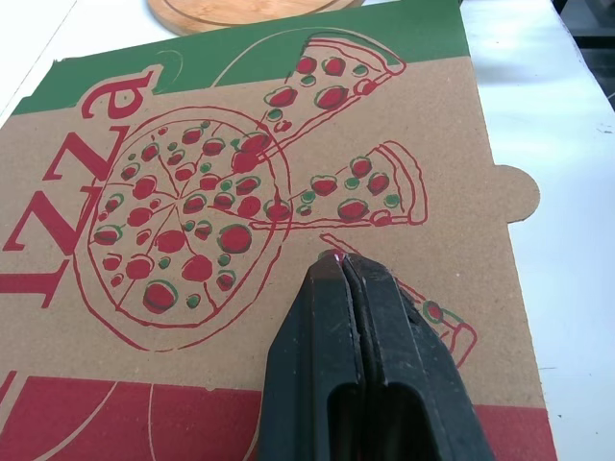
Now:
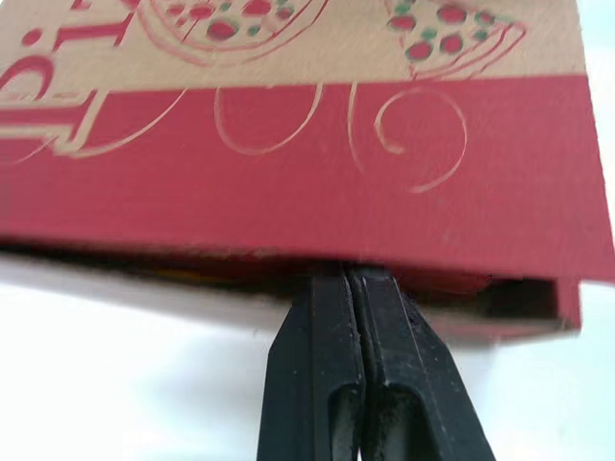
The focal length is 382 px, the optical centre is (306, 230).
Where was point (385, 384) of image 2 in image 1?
on the gripper
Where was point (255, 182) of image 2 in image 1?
out of view
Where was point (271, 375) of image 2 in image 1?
on the gripper
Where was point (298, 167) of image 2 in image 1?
out of view
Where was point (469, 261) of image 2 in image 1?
out of view
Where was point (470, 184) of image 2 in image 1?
out of view
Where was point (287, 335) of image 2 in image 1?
on the gripper
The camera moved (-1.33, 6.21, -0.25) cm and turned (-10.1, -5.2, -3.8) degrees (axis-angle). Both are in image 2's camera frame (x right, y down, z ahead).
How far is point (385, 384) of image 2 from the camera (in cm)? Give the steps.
In image 1: it moves with the camera, so can't triangulate
Depth by eye ≈ 5.6 cm
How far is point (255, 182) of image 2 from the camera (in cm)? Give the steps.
In image 1: out of view, so can't triangulate
Depth by eye ≈ 9.4 cm
